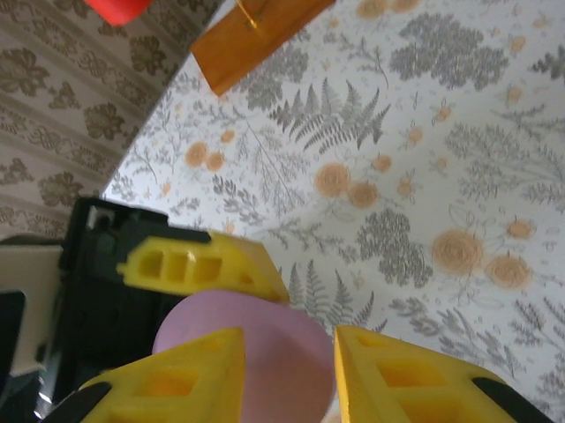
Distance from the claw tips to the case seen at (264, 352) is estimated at 0.6 in.
